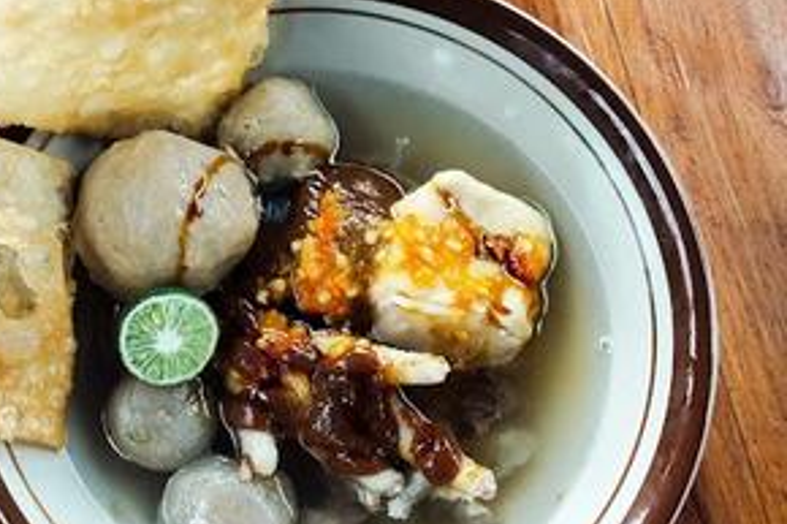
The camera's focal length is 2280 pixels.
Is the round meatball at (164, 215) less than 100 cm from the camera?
yes

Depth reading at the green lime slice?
60.2 cm

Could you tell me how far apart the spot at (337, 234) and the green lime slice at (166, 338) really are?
5.5 cm

